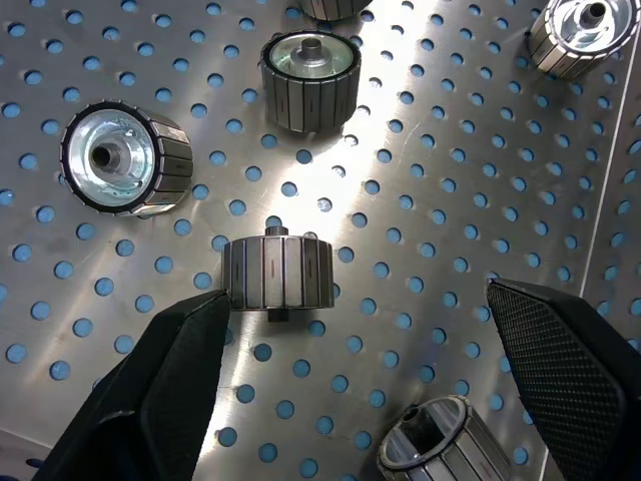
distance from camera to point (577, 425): 69 millimetres
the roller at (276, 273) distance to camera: 123 millimetres
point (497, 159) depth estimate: 169 millimetres
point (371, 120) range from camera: 165 millimetres
